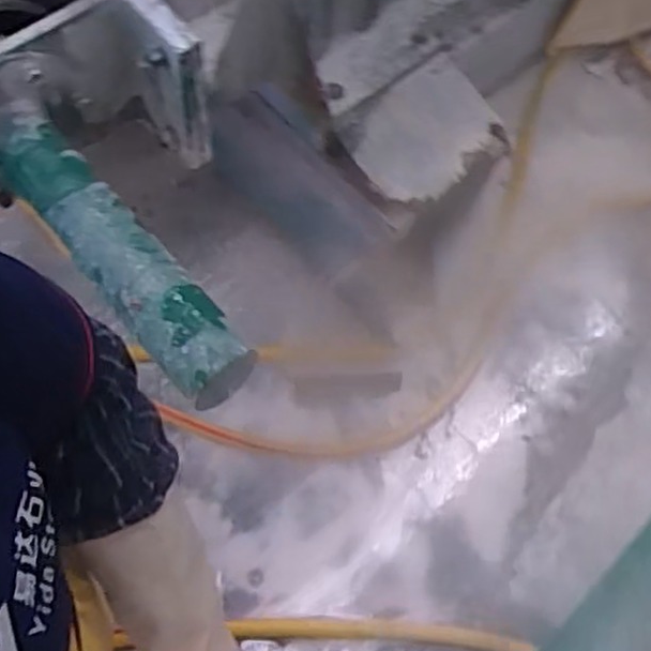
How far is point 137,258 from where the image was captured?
0.813m

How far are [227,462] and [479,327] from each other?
1.866ft

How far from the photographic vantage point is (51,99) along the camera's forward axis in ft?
2.995

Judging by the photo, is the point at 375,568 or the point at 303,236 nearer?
the point at 375,568

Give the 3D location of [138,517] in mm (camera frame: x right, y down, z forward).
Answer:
(-114, 117, 476)

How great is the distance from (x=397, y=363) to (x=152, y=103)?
700mm

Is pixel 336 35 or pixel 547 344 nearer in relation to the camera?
pixel 336 35

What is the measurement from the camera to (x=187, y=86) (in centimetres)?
90.5

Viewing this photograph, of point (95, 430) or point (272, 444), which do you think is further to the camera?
point (272, 444)

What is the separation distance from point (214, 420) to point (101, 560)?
0.925 metres

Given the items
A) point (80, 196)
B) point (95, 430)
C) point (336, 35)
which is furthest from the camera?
point (336, 35)

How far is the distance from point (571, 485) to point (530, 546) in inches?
5.18

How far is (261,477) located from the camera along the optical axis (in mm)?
1396

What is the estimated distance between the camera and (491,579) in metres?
1.286

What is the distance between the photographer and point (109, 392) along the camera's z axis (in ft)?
1.409

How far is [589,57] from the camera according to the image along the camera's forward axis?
1836 mm

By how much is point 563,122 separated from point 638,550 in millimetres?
1212

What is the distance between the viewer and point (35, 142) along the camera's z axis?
33.91 inches

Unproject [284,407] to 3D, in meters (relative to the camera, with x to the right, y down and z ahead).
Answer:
(-0.076, 0.151, 1.450)

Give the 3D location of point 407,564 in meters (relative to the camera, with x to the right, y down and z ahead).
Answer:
(0.138, 0.403, 1.323)

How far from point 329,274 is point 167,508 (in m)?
0.982

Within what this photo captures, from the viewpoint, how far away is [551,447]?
1.436 meters

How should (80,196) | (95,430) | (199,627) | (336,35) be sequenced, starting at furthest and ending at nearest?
(336,35) → (80,196) → (199,627) → (95,430)
